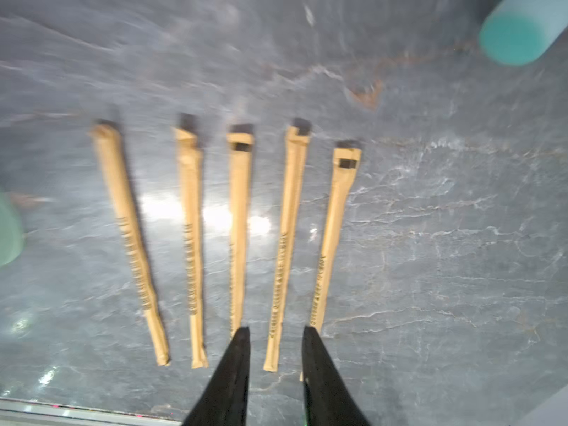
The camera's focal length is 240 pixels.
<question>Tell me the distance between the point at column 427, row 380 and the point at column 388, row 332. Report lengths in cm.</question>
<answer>roughly 9.5 centimeters</answer>
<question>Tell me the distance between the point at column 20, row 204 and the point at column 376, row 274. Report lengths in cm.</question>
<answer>roughly 26.7 centimeters</answer>
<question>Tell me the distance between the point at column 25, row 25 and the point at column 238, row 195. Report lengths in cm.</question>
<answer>roughly 13.4 centimeters</answer>
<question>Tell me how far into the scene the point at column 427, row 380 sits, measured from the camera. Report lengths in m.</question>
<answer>It's 0.268 meters away.</answer>
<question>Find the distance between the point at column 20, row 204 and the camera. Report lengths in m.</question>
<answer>Around 0.161 meters.</answer>
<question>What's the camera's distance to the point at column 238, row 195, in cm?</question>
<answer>Depth: 15.4 centimeters.</answer>
